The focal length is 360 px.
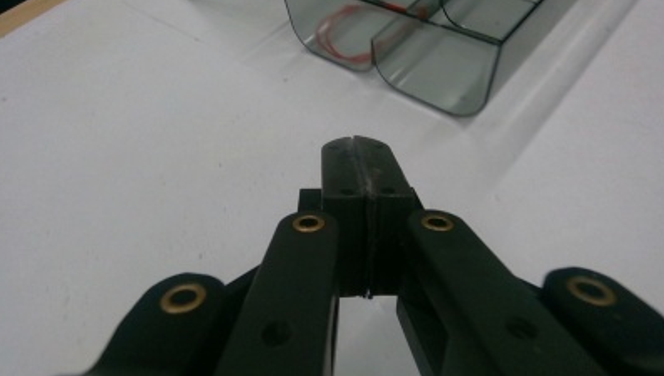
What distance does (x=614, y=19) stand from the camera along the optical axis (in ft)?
0.64

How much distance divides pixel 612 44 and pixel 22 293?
0.30 m

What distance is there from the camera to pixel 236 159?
0.583 ft

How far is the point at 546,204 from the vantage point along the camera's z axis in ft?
0.46

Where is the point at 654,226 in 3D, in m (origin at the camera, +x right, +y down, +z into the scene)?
(0.117, 0.014, 0.130)

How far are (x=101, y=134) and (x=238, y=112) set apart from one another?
80 mm

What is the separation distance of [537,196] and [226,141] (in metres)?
0.14

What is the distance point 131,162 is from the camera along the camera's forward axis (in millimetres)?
187

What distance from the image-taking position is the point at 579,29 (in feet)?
0.64

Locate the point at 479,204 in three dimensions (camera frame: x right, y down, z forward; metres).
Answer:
(0.059, 0.007, 0.145)

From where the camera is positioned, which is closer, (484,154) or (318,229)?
(318,229)

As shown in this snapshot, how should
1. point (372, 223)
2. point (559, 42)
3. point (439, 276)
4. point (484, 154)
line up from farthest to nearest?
point (559, 42) > point (484, 154) > point (372, 223) > point (439, 276)

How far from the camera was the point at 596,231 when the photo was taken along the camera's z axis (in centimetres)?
13.2

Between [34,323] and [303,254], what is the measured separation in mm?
142

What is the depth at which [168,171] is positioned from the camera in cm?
18.0

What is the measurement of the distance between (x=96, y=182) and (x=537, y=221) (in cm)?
20.3

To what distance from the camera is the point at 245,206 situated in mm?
161

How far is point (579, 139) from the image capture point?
0.510ft

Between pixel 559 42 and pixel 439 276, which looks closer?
pixel 439 276

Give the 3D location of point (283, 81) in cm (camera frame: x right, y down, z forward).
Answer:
(-2.7, -6.0, 20.6)

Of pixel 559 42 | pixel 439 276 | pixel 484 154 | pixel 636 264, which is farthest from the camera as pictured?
pixel 559 42

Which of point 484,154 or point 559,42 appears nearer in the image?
point 484,154

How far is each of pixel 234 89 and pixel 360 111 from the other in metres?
0.07
